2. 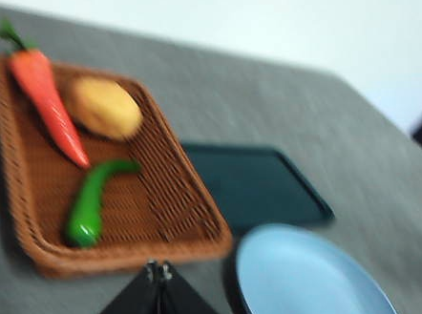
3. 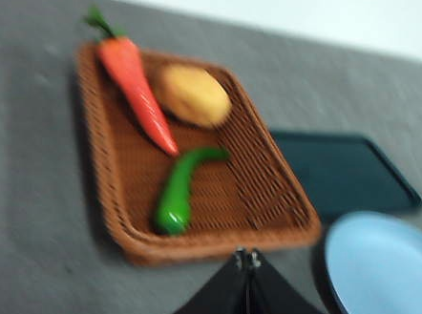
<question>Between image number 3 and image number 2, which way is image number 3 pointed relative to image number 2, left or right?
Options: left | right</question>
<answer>left</answer>
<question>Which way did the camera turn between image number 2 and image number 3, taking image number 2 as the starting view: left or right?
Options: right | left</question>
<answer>left</answer>
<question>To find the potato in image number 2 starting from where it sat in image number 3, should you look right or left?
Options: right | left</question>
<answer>left</answer>
